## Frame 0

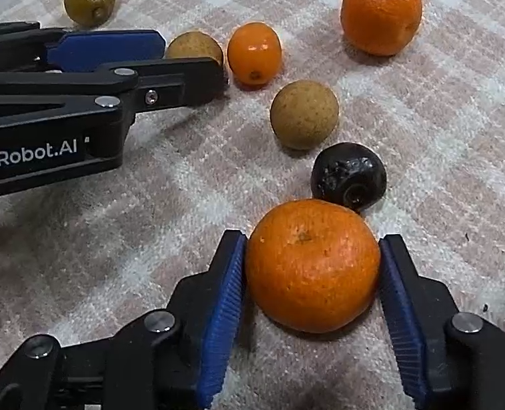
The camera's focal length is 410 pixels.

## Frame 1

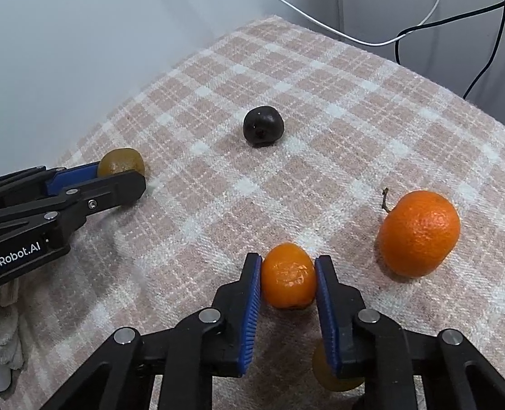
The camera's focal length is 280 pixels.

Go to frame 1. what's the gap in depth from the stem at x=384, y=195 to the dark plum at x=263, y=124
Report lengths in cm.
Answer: 2.2 cm
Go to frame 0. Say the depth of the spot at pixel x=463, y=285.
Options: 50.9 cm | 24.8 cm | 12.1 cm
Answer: 12.1 cm
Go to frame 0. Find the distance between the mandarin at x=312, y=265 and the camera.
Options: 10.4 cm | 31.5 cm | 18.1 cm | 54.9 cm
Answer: 10.4 cm
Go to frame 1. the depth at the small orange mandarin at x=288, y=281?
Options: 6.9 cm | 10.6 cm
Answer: 10.6 cm
